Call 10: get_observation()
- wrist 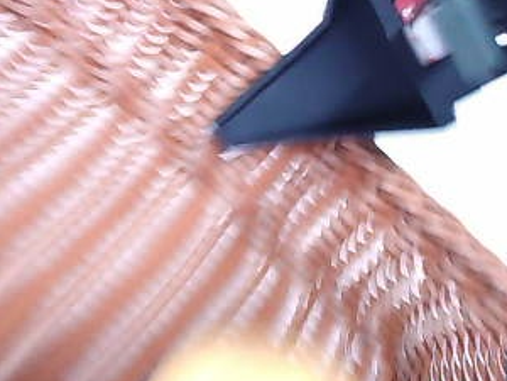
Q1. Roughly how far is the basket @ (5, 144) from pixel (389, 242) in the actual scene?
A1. about 15.6 cm

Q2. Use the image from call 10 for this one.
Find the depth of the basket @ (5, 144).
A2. about 30.8 cm

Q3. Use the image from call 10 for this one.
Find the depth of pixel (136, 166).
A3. about 31.7 cm

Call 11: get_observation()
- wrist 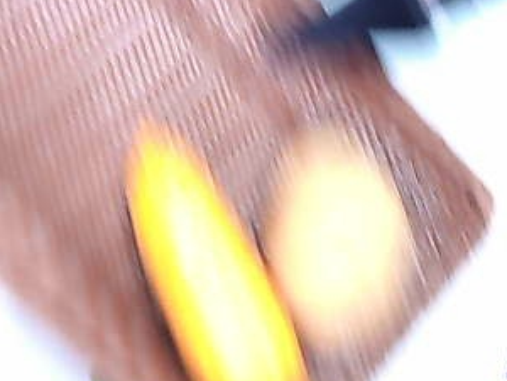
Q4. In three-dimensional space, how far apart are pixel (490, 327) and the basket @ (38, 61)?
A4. about 30.5 cm

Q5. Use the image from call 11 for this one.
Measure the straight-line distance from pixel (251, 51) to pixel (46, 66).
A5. about 11.0 cm

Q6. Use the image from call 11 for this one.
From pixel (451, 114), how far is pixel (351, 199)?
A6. about 20.9 cm

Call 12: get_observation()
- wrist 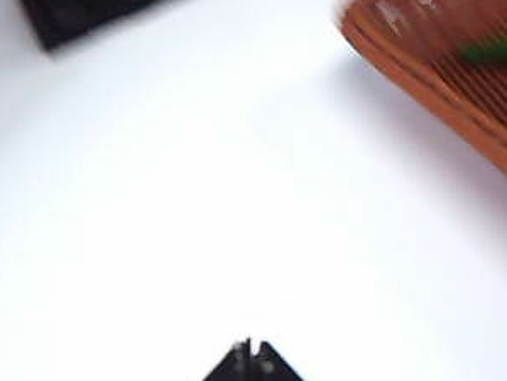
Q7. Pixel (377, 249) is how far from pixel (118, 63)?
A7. about 26.4 cm

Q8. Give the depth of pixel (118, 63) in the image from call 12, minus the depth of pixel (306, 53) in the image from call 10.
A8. 32.3 cm

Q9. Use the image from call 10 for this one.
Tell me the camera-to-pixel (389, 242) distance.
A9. about 29.3 cm

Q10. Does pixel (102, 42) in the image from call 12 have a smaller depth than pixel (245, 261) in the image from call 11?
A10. nope

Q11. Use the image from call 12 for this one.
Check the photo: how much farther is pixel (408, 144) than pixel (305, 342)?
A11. about 7.3 cm

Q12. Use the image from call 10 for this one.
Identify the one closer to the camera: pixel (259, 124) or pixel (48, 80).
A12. pixel (259, 124)

